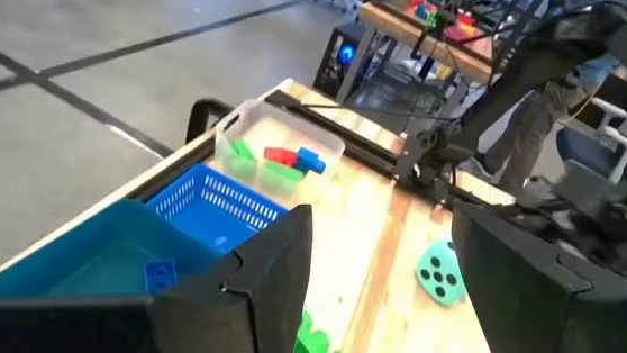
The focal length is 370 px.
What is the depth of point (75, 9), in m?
2.345
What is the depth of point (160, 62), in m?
2.254
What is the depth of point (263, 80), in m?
2.566
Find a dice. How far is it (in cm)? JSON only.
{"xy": [438, 275], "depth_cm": 57.3}
